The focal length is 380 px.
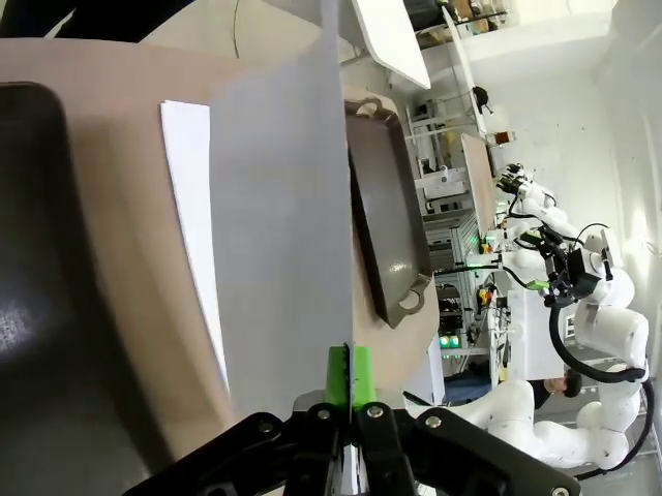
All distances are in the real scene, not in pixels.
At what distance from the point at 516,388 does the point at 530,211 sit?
170.2cm

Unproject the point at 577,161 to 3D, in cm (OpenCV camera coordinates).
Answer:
(331.2, -121.3, 415.9)

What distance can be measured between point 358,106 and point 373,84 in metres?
3.111

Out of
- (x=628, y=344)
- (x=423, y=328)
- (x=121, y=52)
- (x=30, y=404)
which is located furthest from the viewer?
(x=423, y=328)

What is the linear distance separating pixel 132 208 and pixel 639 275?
549.1 cm

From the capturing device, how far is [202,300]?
0.324 metres

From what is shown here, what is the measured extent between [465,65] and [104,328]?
163.98 inches

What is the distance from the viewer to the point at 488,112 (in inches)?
144.67

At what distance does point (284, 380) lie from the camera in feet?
0.588

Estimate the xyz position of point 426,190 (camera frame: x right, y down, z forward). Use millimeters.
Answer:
(1107, -710, 4190)

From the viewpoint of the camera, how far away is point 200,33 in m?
1.469

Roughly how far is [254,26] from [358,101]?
163.8cm

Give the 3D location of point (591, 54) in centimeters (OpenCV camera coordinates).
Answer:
(311.7, -237.0, 324.3)

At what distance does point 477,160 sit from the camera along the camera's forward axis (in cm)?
253.0

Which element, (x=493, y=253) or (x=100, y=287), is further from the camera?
(x=493, y=253)

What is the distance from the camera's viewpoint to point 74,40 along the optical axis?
0.728 ft

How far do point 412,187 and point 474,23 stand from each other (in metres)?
4.177

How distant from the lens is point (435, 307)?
96.6 centimetres

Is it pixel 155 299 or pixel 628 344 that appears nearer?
pixel 155 299

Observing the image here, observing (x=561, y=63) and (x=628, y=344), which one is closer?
(x=628, y=344)

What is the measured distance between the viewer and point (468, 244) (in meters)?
2.430

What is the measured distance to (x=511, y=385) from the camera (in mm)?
815

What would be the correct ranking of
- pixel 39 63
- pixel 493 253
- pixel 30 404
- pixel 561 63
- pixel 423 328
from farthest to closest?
pixel 561 63
pixel 493 253
pixel 423 328
pixel 39 63
pixel 30 404
